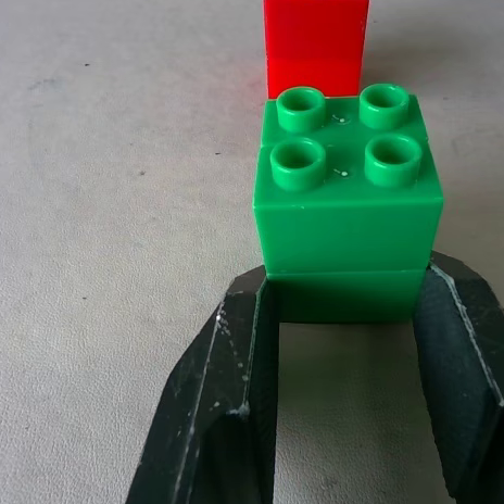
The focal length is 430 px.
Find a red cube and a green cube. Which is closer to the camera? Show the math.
Red cube: pixel (315, 43), depth ≈ 13.6 cm
Green cube: pixel (348, 211), depth ≈ 7.6 cm
Compare the depths: 7.6 < 13.6
Closer: green cube
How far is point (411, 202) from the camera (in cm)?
7.4
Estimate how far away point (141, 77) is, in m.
0.169
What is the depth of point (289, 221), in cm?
7.8
